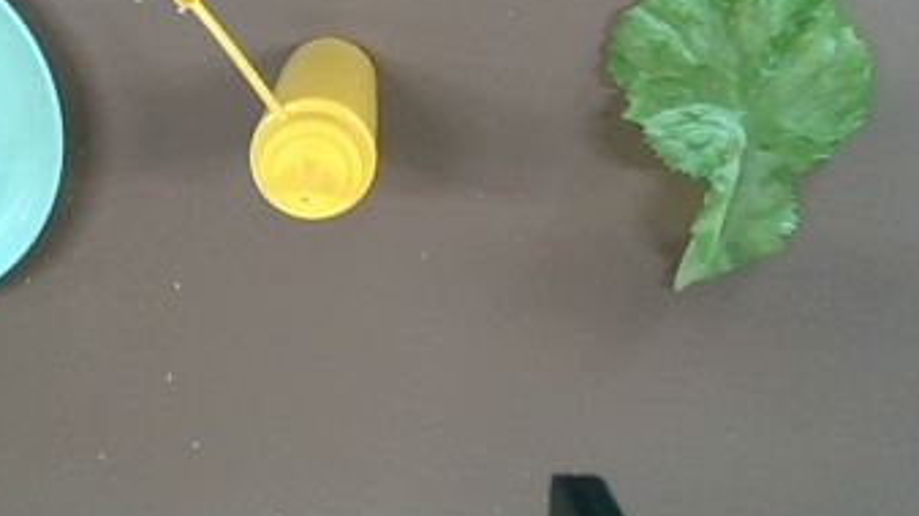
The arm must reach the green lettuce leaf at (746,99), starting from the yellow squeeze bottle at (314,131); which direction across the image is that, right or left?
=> Right.
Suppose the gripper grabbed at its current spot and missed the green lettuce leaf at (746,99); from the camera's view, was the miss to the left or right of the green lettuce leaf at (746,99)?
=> Left.
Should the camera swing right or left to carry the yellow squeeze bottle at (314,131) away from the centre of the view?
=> Right.
